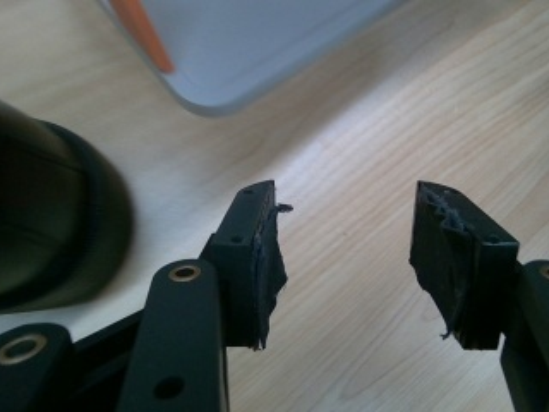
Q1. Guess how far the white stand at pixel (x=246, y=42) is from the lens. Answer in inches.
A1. 8.1 in

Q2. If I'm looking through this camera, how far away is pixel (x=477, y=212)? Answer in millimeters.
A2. 80 mm

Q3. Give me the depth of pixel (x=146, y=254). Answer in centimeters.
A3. 18.3 cm

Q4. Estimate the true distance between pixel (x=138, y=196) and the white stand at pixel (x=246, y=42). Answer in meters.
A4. 0.102 m

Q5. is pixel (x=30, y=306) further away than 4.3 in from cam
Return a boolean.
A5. true

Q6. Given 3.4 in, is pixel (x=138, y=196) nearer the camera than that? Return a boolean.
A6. false

